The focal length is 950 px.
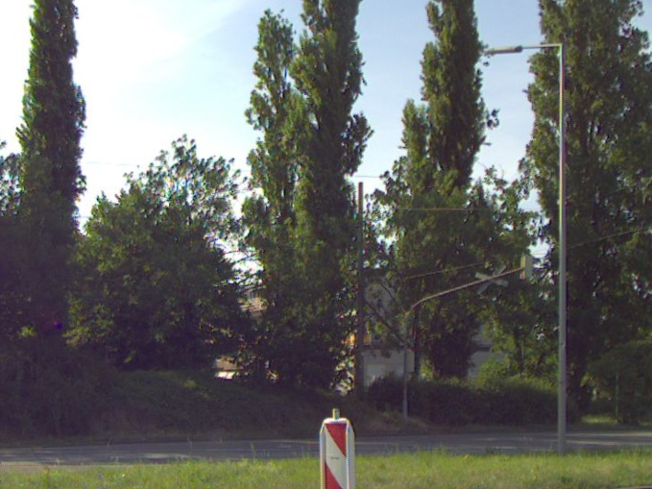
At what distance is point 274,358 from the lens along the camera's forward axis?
35569mm

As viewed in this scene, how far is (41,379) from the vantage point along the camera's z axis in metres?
27.7

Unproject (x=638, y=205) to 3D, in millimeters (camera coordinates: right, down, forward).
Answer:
(17023, -1826, 58255)

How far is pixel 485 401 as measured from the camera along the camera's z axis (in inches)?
1654

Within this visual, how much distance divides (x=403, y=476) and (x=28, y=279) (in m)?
21.8

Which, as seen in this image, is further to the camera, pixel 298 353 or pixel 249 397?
pixel 298 353

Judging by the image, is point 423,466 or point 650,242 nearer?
point 423,466

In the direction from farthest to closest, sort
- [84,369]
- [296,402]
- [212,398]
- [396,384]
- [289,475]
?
[396,384] > [296,402] > [212,398] > [84,369] > [289,475]

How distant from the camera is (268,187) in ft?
192

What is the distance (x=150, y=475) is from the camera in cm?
1080

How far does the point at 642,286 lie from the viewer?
57.6 meters

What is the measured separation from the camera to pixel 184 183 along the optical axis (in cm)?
3755

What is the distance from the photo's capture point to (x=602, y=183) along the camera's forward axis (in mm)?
57868

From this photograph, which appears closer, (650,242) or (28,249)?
(28,249)

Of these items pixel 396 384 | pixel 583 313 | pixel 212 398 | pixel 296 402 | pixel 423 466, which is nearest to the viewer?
pixel 423 466

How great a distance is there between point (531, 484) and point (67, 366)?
2159 cm

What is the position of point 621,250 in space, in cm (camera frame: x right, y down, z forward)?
(1591, 53, 5675)

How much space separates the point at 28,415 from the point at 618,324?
3936cm

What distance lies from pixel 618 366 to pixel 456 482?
39155 mm

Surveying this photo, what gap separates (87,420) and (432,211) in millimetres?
16486

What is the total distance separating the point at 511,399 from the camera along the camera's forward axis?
43.4 metres

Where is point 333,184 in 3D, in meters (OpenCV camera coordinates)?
(0.21, -3.17, 55.67)

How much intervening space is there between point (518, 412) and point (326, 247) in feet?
35.7
